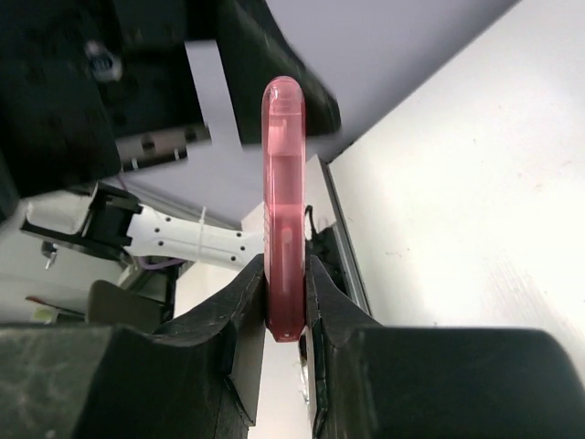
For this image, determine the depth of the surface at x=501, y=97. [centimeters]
50.9 centimeters.
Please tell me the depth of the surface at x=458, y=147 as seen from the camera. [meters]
0.532 meters.
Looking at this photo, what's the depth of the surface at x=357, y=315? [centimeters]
8.4 centimeters.
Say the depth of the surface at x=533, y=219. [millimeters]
419 millimeters.
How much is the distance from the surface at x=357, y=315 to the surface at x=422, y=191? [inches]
19.8 inches.
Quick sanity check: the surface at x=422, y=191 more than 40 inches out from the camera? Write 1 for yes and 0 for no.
0
